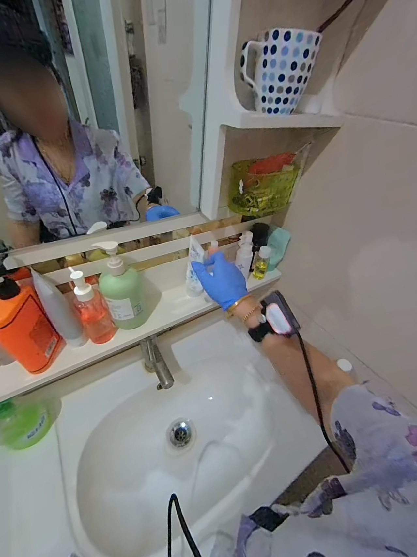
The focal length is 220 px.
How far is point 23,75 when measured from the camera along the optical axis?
545 millimetres

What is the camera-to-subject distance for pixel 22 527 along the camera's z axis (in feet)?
1.33

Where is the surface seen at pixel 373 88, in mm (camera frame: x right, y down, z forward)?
(299, -344, 399)

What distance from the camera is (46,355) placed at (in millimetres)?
391

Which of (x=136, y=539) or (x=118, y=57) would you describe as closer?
(x=136, y=539)

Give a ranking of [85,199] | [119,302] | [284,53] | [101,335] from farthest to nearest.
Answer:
[85,199], [101,335], [119,302], [284,53]

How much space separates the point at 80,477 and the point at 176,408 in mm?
255

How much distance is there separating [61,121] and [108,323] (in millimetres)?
653

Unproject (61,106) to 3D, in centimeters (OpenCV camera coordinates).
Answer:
(-43.8, -51.1, 65.5)

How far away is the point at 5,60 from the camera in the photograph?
0.50m

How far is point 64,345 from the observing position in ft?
1.35

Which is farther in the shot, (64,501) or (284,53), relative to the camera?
(64,501)

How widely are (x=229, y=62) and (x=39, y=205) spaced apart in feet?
2.42

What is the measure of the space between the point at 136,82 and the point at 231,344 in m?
1.25

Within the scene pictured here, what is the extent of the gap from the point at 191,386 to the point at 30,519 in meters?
0.40

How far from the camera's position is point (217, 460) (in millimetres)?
594

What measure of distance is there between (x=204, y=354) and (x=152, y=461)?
0.969 feet

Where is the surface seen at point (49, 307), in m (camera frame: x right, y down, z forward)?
(-0.273, 0.050, 0.378)

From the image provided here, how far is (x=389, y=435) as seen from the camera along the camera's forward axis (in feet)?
0.74

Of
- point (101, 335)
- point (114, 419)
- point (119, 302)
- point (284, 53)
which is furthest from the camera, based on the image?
point (114, 419)

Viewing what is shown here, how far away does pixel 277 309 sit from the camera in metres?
0.34

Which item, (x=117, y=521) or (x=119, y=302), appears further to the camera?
(x=117, y=521)

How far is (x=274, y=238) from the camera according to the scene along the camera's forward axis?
0.60 m
